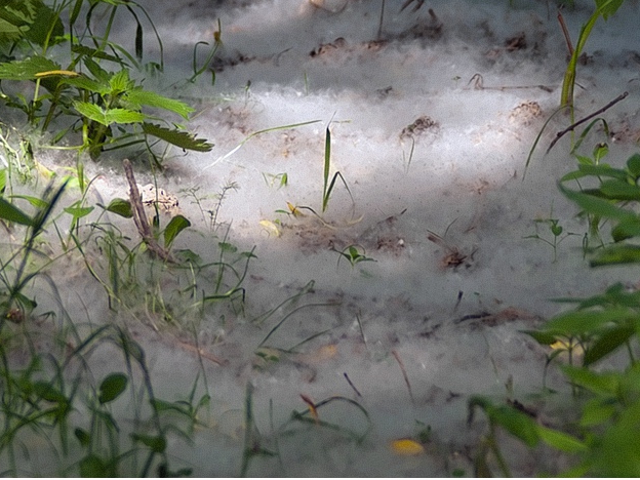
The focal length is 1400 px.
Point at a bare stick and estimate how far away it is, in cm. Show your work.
Position in the image: (143, 217)
Opposite edges: (124, 159), (167, 262)
Apparent size = √((167 - 124)² + (262 - 159)²) = 112 px
Physical size ≈ 8.8 cm
Depth = focal length · physical size / apparent size = 1400 · 8.8 / 112 = 110.0 cm
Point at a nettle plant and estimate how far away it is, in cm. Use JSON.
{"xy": [7, 35], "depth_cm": 123.5}
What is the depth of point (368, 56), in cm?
147.0
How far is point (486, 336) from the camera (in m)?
1.048
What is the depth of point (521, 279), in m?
1.116
